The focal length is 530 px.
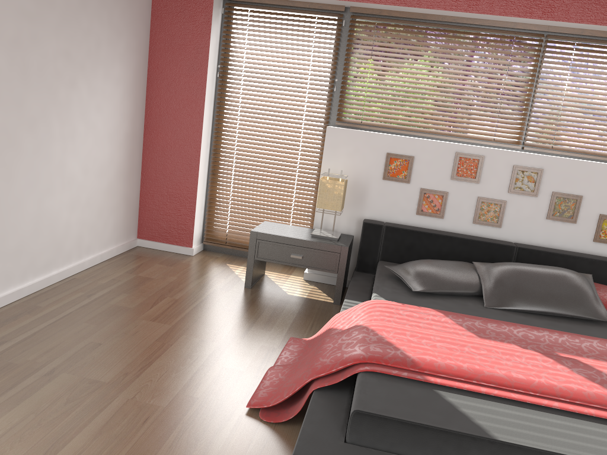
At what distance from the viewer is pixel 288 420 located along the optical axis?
2227 mm

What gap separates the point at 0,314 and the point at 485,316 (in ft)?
8.69

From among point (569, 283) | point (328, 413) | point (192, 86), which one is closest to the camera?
point (328, 413)

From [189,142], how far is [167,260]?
0.96 meters

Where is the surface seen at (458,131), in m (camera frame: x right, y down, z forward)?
(1.18, -0.73, 4.00)

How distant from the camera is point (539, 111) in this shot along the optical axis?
3875mm

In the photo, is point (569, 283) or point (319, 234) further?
point (319, 234)

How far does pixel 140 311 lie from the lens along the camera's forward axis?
3.14 m

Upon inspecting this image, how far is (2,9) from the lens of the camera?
8.65 ft

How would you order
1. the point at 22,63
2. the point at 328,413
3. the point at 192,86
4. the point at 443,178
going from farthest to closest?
the point at 192,86 > the point at 443,178 > the point at 22,63 > the point at 328,413

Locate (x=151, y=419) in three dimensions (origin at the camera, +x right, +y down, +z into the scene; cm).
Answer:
(-61, 77, 211)

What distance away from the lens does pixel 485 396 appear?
2.01 meters

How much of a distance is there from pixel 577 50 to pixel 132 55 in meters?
3.23

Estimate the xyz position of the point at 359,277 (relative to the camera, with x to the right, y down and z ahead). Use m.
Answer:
(0.40, 0.36, 3.74)

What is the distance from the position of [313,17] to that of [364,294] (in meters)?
2.17

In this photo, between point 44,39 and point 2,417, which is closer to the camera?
point 2,417

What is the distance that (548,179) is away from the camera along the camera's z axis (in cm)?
369

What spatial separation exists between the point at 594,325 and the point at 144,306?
8.66 feet

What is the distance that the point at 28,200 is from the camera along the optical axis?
3.06 m

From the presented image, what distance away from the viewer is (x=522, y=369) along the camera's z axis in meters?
2.17

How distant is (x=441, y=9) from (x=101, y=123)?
99.0 inches

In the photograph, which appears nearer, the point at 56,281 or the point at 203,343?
the point at 203,343

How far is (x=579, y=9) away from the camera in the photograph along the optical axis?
3552 millimetres
